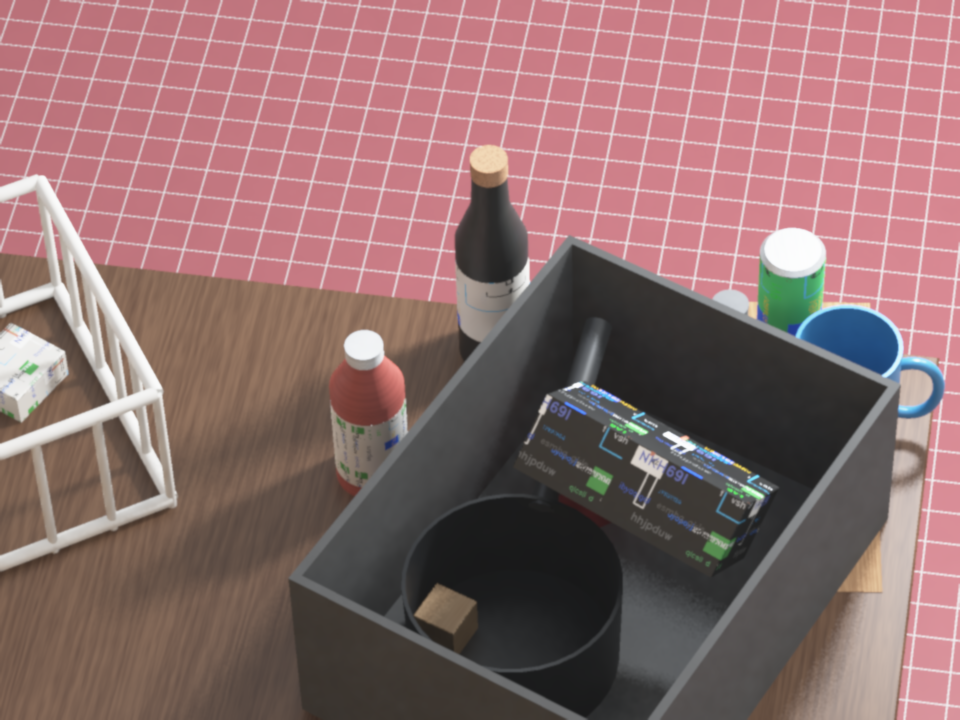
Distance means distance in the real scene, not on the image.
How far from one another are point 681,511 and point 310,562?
0.921 feet

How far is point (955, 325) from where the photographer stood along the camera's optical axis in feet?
13.12

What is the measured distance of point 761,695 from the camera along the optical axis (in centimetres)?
293.0

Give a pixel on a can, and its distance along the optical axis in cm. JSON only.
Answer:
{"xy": [790, 279], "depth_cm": 304.2}

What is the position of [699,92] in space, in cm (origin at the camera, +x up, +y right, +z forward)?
(29.9, 24.6, 422.8)

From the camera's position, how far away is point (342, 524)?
9.317ft

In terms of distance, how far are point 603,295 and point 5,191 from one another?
1.640 ft

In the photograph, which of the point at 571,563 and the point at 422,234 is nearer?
the point at 571,563

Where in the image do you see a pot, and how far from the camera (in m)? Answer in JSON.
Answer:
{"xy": [531, 579], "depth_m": 3.005}

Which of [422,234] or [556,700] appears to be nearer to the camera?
[556,700]

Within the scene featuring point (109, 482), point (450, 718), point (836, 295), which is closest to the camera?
point (450, 718)

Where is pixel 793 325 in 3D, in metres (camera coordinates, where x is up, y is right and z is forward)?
(0.028, 0.256, 3.085)

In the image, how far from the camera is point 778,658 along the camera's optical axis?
292.9cm

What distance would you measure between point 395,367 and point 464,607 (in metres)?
0.20

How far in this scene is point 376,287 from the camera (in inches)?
159.58

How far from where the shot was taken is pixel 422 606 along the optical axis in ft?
9.66

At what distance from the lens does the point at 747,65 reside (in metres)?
4.25

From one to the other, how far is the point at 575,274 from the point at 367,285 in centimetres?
103.3

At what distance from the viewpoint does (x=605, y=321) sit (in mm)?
3019
